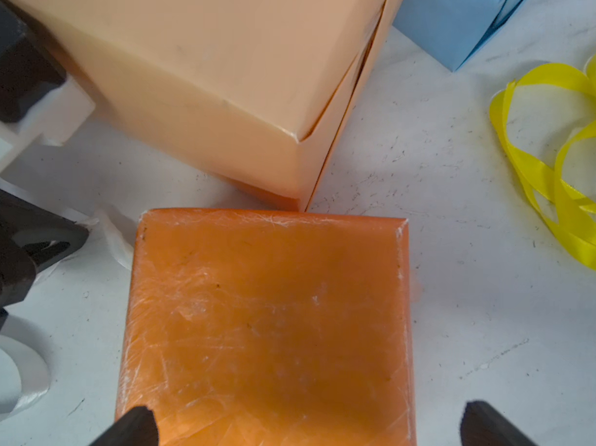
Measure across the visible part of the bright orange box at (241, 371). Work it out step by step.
Real size ≈ 12.7 cm
Edges: (121, 371), (411, 371)
Apparent size = 411 − 121 = 290 px
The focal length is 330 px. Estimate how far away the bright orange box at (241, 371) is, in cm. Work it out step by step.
Depth = focal length × real size ÷ apparent size = 330 × 12.7 ÷ 290 = 14.5 cm
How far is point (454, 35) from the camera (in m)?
0.23
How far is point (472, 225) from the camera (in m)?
0.24
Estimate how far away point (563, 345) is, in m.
0.22
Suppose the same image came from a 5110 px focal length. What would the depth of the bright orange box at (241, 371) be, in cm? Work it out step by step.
Depth = focal length × real size ÷ apparent size = 5110 × 12.7 ÷ 290 = 223.8 cm
